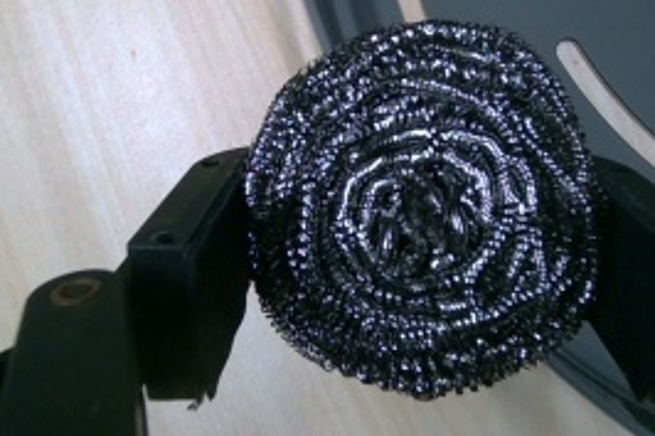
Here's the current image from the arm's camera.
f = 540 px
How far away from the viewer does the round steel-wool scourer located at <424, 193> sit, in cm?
Approx. 7.0 cm
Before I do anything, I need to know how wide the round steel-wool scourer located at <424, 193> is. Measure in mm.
Approx. 49 mm
